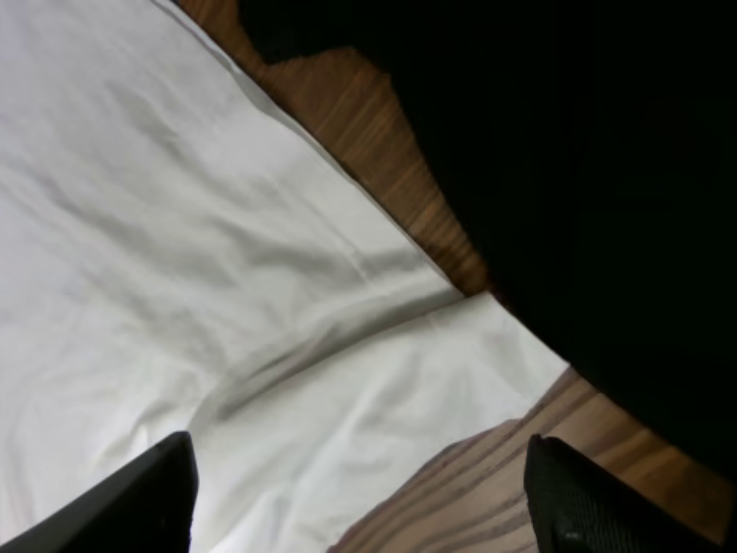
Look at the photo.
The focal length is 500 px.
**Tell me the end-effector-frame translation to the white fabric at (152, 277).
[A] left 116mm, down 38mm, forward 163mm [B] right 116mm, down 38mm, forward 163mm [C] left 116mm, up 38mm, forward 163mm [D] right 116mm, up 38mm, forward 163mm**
A

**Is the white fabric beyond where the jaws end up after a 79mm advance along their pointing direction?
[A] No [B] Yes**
B

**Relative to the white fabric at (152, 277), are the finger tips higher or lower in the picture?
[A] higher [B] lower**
B

